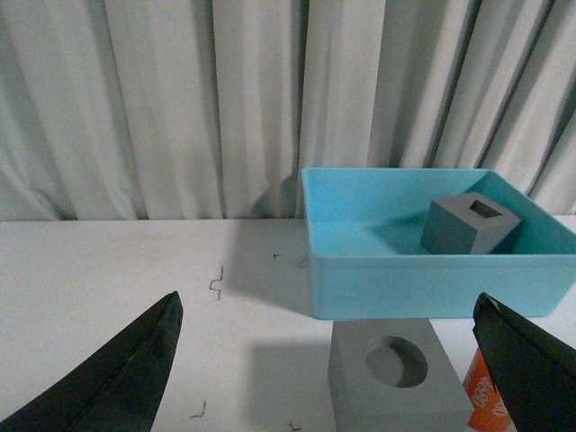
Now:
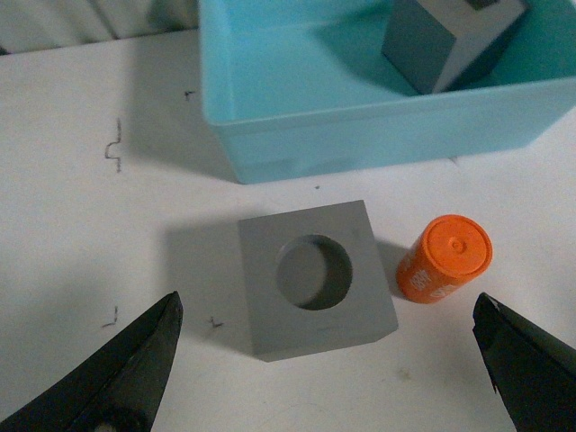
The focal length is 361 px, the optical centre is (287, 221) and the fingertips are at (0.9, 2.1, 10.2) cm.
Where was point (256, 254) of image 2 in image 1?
[349, 344]
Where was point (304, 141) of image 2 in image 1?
[376, 281]
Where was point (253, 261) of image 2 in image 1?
[347, 349]
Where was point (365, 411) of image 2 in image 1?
out of view
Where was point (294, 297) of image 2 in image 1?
[382, 380]
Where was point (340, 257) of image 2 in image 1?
[414, 358]
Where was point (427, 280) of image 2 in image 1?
[488, 389]
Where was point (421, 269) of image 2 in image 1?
[482, 377]
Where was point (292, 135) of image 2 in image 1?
[369, 274]
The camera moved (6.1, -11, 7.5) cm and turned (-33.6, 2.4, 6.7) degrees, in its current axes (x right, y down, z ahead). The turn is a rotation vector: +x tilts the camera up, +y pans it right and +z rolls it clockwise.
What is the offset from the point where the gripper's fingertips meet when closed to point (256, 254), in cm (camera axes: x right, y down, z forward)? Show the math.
In image 1: (349, 344)
Lens distortion: small
Corrected for the turn = (349, 344) rotated by (33.6, -2.4, -6.7) degrees = (333, 119)
Parallax in y = 119 - 254 = -135 px
Pixels from centre = 119 - 221 = -102 px
Depth = (focal length · move down - pixels from centre · move ahead) / parallax = (361 · (-11) - (-102) · 7.5) / (-135) = (-3971 - (-765)) / (-135) = -3206 / (-135) = 23.7 cm
Right of the camera = (x - centre x) · depth / focal length = (256 - 287) · 23.7 / 361 = -2.0 cm
Down from the camera = (y - centre y) · depth / focal length = (254 - 221) · 23.7 / 361 = 2.2 cm
From the fingertips = (right, down, depth) - fingertips = (-2.0, 2.2, 23.7) - (0.9, 2.1, 10.2) = (-2.9, 0.1, 13.5) cm
Between the fingers? no
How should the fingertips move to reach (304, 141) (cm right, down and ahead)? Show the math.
In image 1: (376, 281)
Lens distortion: small
Corrected for the turn = (376, 281) rotated by (33.6, -2.4, -6.7) degrees = (360, 49)
Parallax in y = 49 - 141 = -92 px
Pixels from centre = 49 - 221 = -172 px
Depth = (focal length · move down - pixels from centre · move ahead) / parallax = (361 · (-11) - (-172) · 7.5) / (-92) = (-3971 - (-1290)) / (-92) = -2681 / (-92) = 29.1 cm
Right of the camera = (x - centre x) · depth / focal length = (304 - 287) · 29.1 / 361 = 1.4 cm
Down from the camera = (y - centre y) · depth / focal length = (141 - 221) · 29.1 / 361 = -6.4 cm
From the fingertips = (right, down, depth) - fingertips = (1.4, -6.4, 29.1) - (0.9, 2.1, 10.2) = (0.5, -8.5, 18.9) cm
Between the fingers? no
